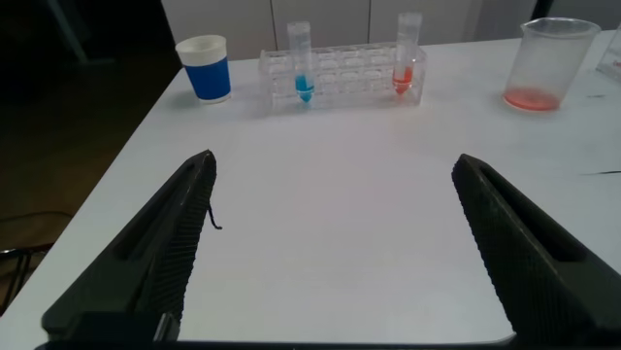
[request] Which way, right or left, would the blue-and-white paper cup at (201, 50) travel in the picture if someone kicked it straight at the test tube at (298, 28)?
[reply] Right
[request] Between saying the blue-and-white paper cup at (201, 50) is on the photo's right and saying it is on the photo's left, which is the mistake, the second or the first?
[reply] The first
